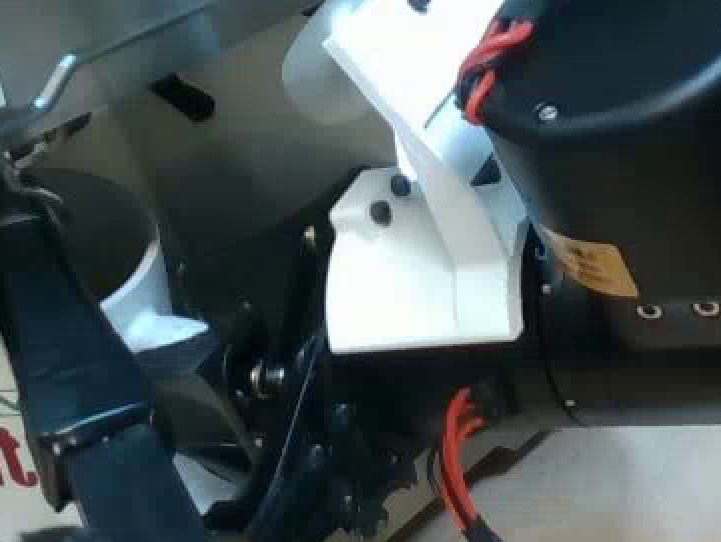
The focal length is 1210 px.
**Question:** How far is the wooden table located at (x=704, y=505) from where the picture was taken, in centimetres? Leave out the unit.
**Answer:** 46.7

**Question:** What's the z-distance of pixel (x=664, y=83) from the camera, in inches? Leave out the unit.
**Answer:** 7.9

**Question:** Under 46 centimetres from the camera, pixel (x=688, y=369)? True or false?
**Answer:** true

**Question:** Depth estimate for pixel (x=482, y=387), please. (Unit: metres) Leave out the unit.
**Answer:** 0.276

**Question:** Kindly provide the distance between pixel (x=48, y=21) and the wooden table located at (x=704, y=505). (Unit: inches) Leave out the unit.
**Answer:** 12.6

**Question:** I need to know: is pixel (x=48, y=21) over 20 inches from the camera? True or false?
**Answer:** false

